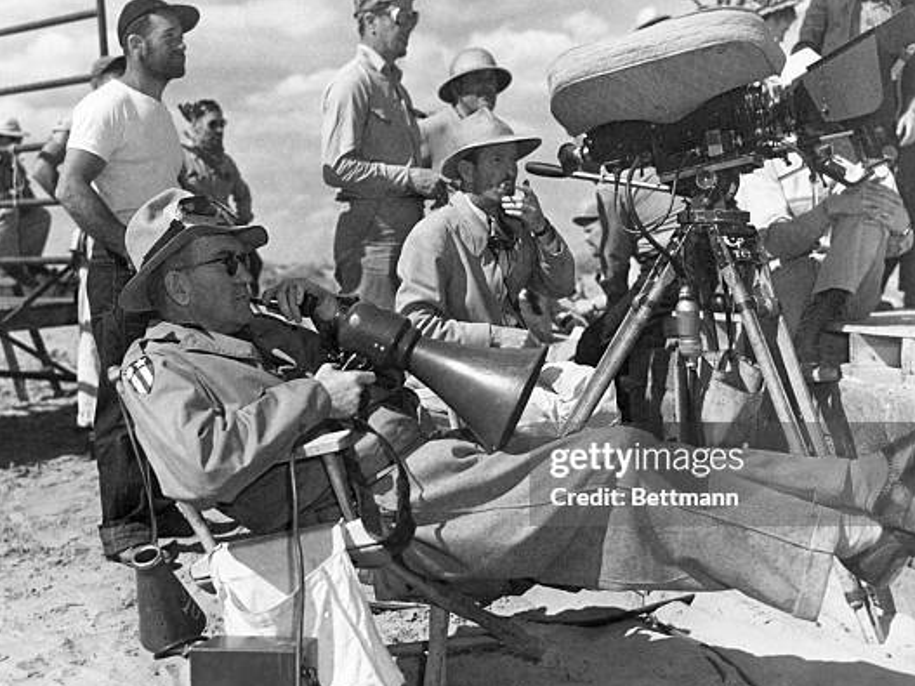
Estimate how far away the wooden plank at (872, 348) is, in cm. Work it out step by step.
Edges: (849, 347), (901, 353)
Physical size ≈ 18.0 cm
Size in the image = √((901 − 849)² + (353 − 347)²) = 52 px
Focal length ≈ 1090 px
Depth = focal length × physical size / size in the image = 1090 × 18.0 / 52 = 377.3 cm
